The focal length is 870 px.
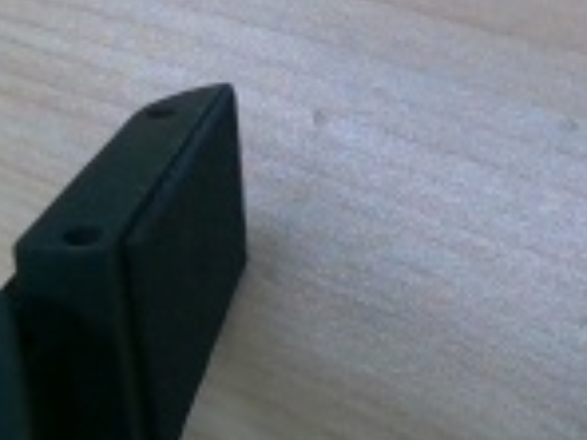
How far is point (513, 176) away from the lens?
0.355 ft

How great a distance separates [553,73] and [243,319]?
0.052 m

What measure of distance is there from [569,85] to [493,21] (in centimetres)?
1.4

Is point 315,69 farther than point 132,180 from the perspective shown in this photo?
Yes

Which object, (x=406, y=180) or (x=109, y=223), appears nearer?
(x=109, y=223)

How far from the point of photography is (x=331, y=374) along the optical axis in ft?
0.337

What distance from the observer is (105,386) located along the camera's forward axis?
0.070m

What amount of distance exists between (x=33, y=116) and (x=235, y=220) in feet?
0.122

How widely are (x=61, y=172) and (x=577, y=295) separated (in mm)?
67

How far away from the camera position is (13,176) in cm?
11.8

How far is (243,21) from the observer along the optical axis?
0.122 metres

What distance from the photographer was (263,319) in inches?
4.19

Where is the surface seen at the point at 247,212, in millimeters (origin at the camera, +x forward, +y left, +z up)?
(112, 5, 1)

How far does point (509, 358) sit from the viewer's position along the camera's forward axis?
0.329 ft

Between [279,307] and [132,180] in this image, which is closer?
[132,180]

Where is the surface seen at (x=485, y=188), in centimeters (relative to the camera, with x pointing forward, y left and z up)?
(10.8, -2.5, 0.4)

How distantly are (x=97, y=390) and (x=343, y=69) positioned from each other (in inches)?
2.42

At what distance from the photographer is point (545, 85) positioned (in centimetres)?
11.2

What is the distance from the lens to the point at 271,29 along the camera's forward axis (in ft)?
0.398

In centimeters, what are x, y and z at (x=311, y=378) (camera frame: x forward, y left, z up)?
(10.3, -0.3, -1.8)

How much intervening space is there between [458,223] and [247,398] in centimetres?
3.2
